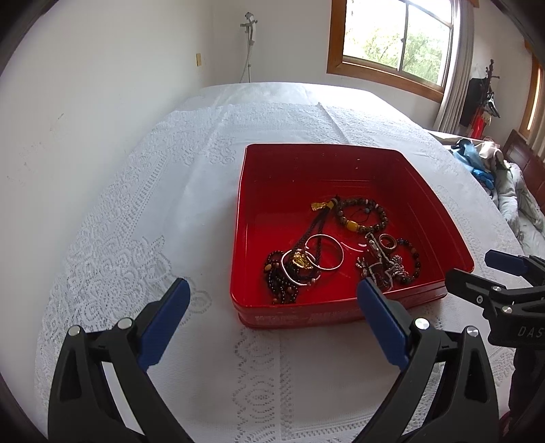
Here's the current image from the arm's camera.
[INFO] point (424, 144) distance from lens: 487 millimetres
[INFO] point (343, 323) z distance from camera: 185 millimetres
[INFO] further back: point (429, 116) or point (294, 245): point (429, 116)
